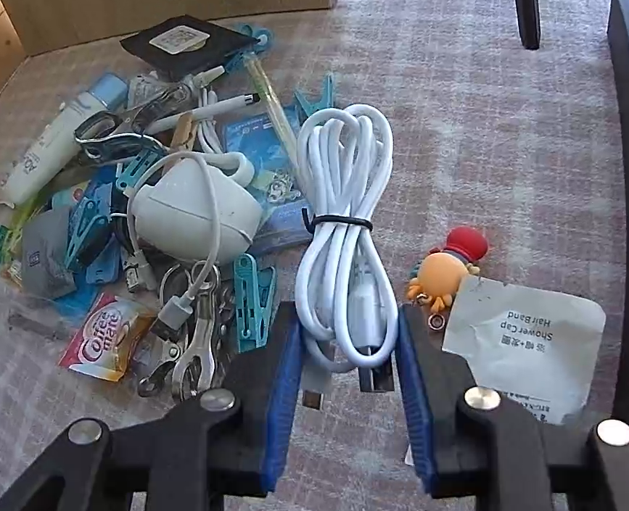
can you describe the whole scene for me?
a black gripper with blue pads is holding up a coiled white cable over a pale checked cloth. on the left there's a messy pile of small things like scissors, teal clothes pegs, a bottle, cables and snack packaging. on the right there's a little orange and red figure and a flat whitish packet.

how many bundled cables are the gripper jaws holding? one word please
one

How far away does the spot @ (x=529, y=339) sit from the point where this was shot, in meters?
0.192 m.

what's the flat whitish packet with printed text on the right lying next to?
it's next to a small orange figure with a red top.

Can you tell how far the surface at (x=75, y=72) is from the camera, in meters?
0.475 m.

